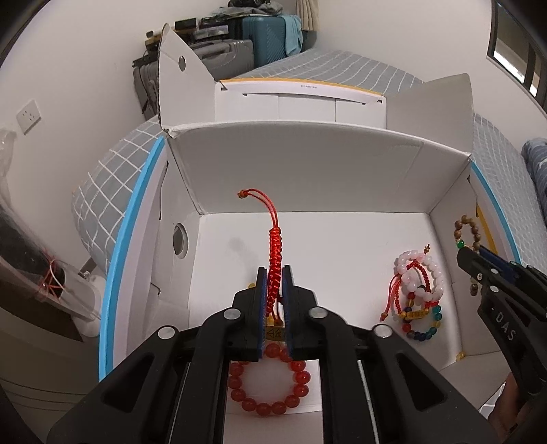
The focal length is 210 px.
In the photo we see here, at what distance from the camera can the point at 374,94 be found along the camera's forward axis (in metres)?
0.333

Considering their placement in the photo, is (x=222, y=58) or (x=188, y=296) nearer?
(x=188, y=296)

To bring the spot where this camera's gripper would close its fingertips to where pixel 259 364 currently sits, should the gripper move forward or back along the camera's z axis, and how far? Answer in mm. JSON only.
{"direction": "forward", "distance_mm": 29}

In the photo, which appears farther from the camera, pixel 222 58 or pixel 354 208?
pixel 222 58

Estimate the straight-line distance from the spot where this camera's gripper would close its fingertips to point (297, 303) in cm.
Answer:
5.1

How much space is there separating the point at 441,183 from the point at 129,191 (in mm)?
438

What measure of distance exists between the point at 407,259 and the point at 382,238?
1.62 inches

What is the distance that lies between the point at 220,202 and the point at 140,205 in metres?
0.117

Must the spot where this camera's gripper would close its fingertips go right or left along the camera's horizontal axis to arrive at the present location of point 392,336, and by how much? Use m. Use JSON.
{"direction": "right", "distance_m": 0.041}

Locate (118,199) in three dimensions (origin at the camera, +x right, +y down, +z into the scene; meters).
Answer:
(-0.234, -0.038, 0.258)

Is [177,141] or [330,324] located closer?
[330,324]

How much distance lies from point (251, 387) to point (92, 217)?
33.4cm

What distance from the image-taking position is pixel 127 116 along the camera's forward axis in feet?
2.007

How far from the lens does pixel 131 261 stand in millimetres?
99

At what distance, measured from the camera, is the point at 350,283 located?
0.202m

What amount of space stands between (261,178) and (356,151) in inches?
3.67

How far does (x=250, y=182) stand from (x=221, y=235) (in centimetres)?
7.0

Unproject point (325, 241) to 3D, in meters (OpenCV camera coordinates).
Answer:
(0.059, 0.019, 0.228)

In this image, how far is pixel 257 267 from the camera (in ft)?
0.692

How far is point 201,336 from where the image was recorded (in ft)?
0.197

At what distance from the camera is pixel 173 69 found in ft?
0.482

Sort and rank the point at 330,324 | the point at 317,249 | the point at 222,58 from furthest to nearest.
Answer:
the point at 222,58 → the point at 317,249 → the point at 330,324

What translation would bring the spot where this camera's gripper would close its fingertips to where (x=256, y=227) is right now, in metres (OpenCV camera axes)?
(-0.016, -0.030, 0.104)

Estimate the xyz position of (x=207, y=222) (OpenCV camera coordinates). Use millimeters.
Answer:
(-74, -2, 237)

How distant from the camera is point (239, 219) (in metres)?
0.240

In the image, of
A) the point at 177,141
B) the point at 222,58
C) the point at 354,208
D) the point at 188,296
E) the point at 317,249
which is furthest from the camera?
the point at 222,58

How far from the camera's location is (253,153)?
17.2cm
